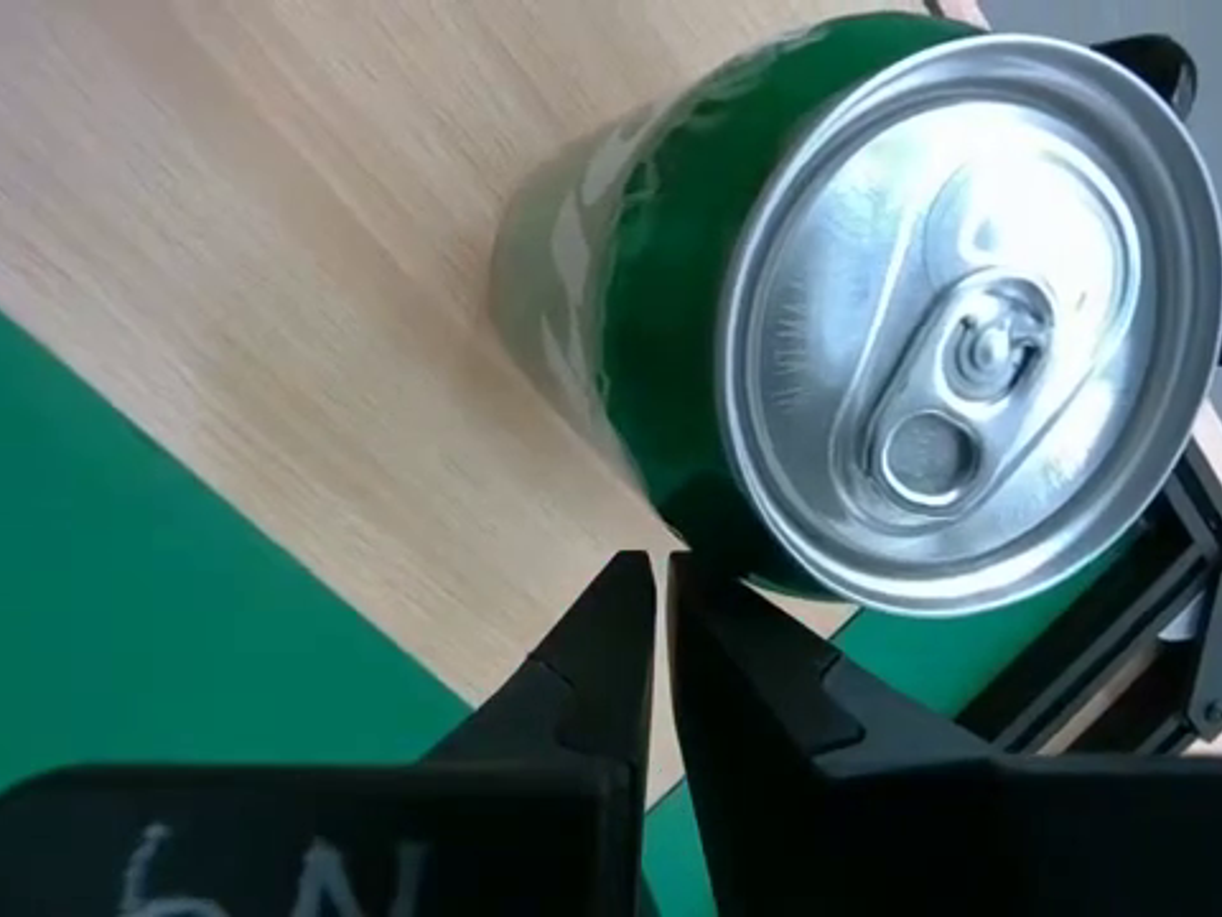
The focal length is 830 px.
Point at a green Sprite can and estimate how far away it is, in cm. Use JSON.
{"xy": [859, 276], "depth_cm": 8.7}
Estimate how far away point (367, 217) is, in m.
0.176
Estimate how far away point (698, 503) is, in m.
0.096
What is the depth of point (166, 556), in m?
0.189
